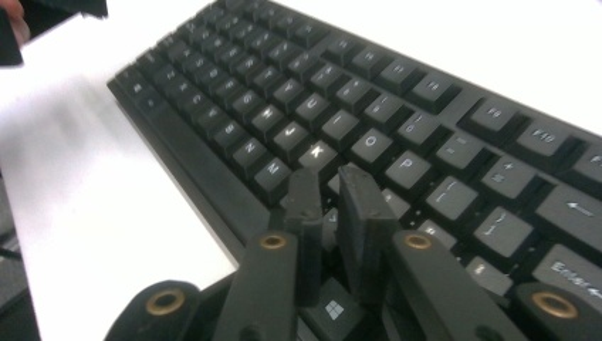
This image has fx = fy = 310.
Distance (the spot at pixel 232,144, the keyboard near 369,107) (millimeters):
69
estimated depth of the spot at pixel 227,166 (millimeters):
154
sensor-to-keyboard near 369,107 distance (millimeters):
143
camera-to-spot at pixel 324,168 distance (millimeters):
133
lens-to-spot at pixel 232,144 distance (millimeters):
155
